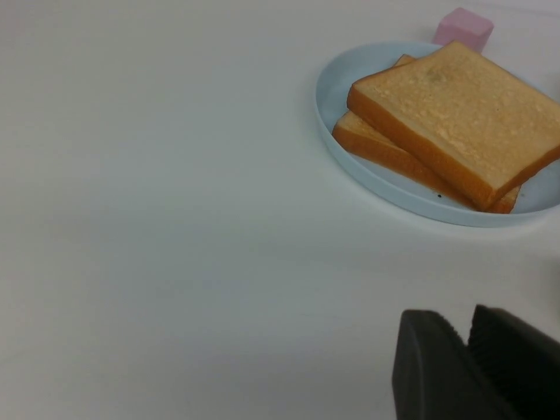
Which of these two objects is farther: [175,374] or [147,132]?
[147,132]

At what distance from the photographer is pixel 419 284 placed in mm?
275

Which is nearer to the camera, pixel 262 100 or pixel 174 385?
pixel 174 385

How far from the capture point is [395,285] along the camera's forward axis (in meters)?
0.273

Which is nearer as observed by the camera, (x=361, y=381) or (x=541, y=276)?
(x=361, y=381)

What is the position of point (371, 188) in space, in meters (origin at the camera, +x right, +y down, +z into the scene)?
(0.054, -0.013, 0.316)

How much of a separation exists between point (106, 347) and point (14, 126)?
16.2 cm

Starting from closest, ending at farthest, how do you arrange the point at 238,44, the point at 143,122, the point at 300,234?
the point at 300,234 < the point at 143,122 < the point at 238,44

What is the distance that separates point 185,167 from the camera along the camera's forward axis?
30.7 centimetres

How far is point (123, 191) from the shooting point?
28.7cm

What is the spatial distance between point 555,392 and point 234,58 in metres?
0.351

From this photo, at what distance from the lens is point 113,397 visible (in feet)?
0.683

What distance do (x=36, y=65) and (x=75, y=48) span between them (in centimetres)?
3.4

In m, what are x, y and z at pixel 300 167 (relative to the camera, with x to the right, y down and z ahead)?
(0.013, -0.026, 0.325)

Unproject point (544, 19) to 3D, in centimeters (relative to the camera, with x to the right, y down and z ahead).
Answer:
(26.0, -18.8, 53.9)

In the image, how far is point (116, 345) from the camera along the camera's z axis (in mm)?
223

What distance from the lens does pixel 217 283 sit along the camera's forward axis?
25.5 cm

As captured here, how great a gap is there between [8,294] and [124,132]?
12.7 cm

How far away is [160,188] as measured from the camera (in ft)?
0.959

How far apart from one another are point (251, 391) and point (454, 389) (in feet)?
0.473

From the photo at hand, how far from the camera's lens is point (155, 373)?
21.8cm

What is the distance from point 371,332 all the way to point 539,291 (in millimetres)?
102

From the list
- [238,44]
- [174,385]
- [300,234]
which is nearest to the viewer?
[174,385]
